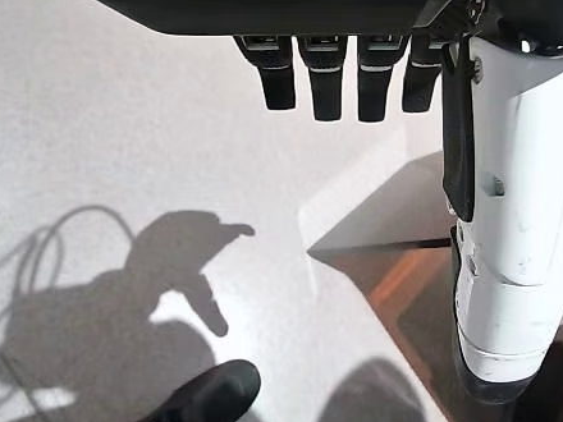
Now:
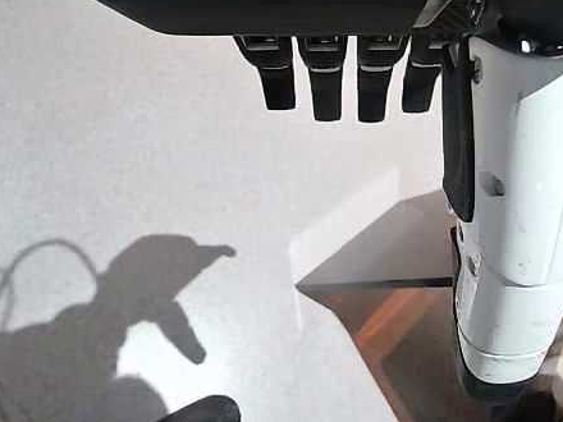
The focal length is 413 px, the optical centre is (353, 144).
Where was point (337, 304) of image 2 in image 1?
[349, 268]
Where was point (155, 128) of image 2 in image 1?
[151, 100]
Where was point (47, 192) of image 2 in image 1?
[48, 172]
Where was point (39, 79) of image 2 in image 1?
[26, 57]
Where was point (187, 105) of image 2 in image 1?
[183, 74]
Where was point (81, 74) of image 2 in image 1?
[69, 49]
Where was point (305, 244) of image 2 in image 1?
[314, 210]
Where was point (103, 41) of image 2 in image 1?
[89, 12]
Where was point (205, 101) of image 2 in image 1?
[201, 69]
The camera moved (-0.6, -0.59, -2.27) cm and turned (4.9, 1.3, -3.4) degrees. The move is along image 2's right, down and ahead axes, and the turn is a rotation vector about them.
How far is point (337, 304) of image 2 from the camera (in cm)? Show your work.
Same point in image 1: (349, 268)
Lens distortion: small
With the camera's turn undone = (349, 268) rotated by (-4.9, -1.3, 3.4) degrees = (331, 307)
Disparity in x = 331 − 337 = -6 px, too small to triangulate
Estimated depth ≈ 62.1 cm
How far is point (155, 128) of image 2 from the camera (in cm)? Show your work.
Same point in image 1: (151, 100)
Lens distortion: small
With the camera's turn undone = (151, 100) rotated by (-4.9, -1.3, 3.4) degrees = (143, 123)
Disparity in x = 143 − 155 = -12 px
Pixels from centre = 143 − 353 = -210 px
Depth = (focal length × move right − pixels from centre × move ahead) ÷ disparity = (413 × (-0.6) − (-210) × (-2.27)) ÷ (-12) = (-247.8 − 476.7) ÷ (-12) = -724.5 ÷ (-12) = 60.4 cm
